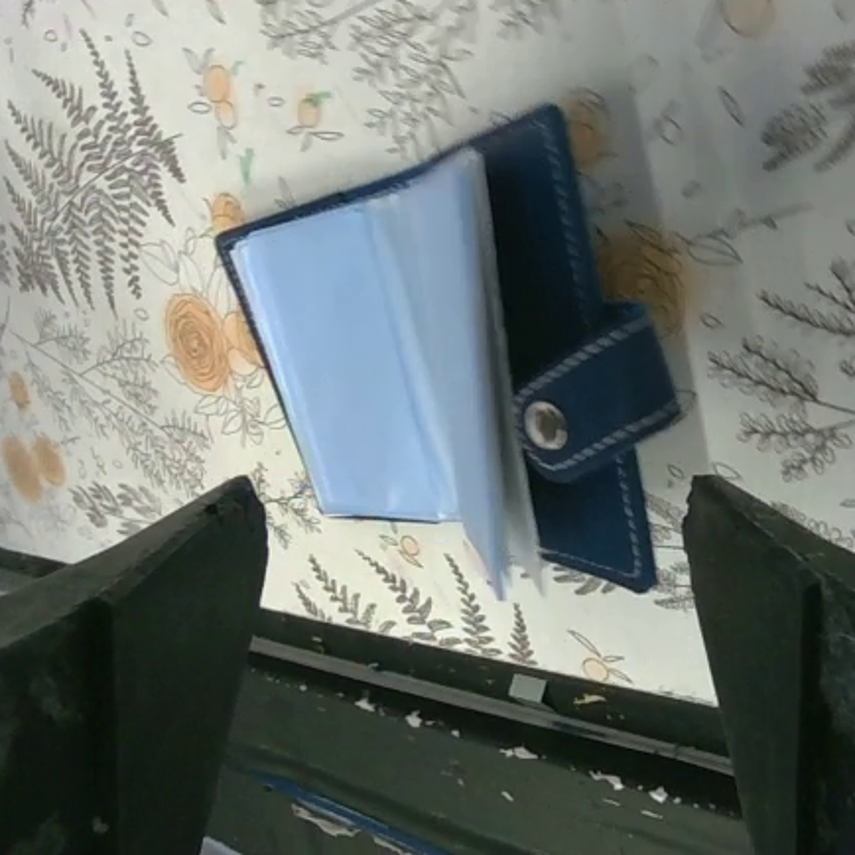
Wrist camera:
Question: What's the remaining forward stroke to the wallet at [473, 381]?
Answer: 3.3 centimeters

